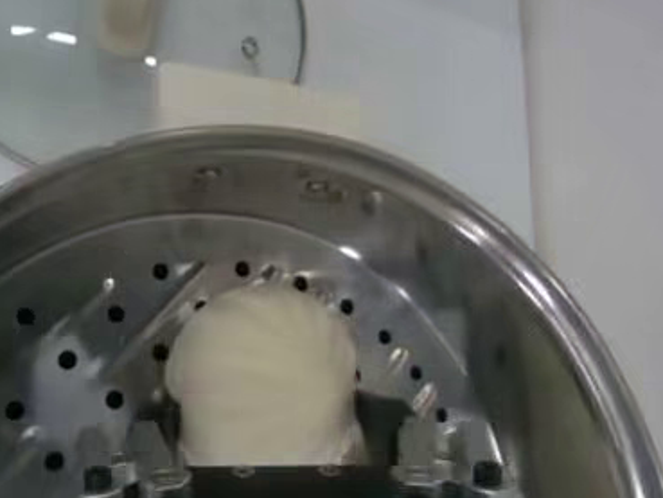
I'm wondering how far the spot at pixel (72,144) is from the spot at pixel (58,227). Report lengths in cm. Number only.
20.3
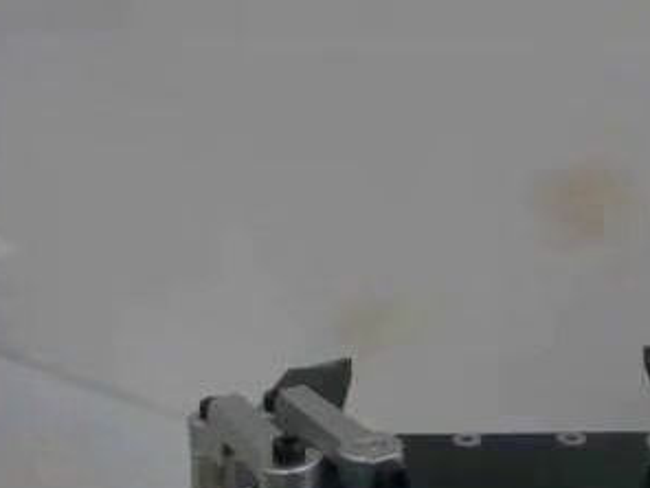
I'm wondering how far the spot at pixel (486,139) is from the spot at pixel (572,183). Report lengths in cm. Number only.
8.9
